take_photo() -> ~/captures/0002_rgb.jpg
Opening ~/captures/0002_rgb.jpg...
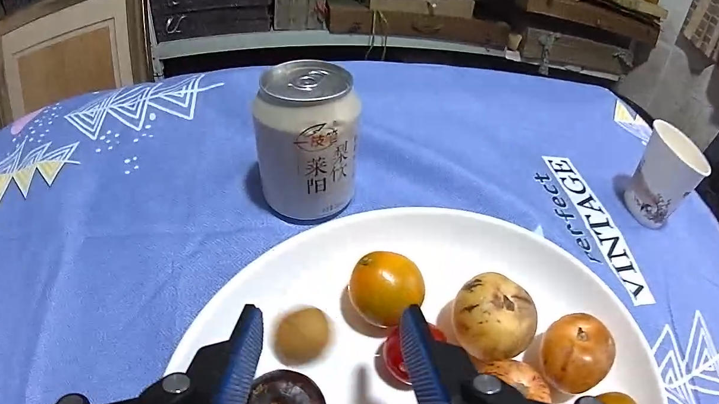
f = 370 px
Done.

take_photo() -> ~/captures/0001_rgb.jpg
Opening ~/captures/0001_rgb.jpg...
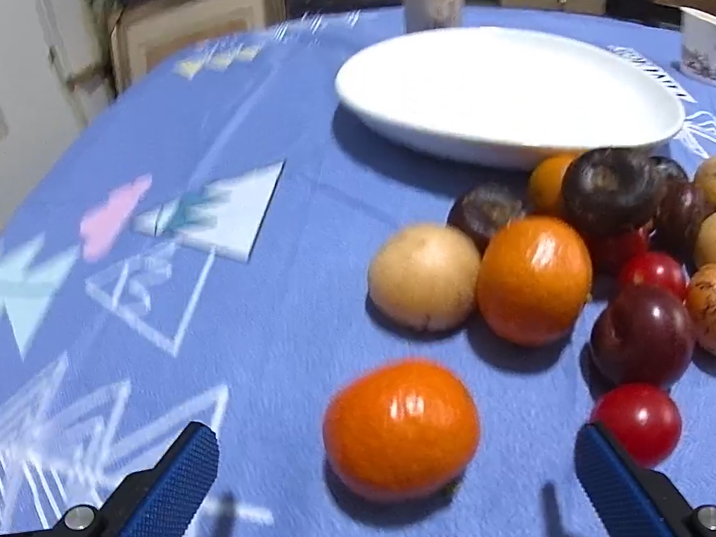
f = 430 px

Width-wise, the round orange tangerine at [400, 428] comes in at 4 cm.
